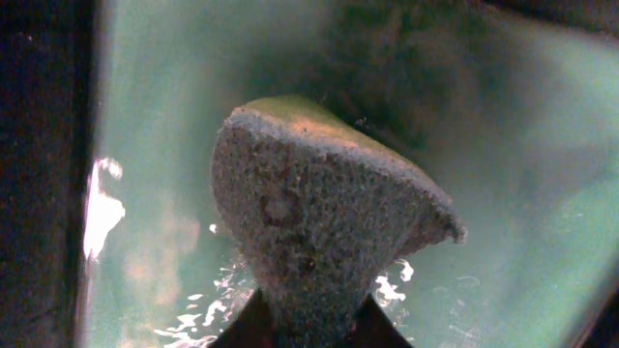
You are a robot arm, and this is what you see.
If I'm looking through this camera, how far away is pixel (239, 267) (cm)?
Approximately 10.5cm.
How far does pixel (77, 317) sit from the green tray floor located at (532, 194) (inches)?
Approximately 6.1in.
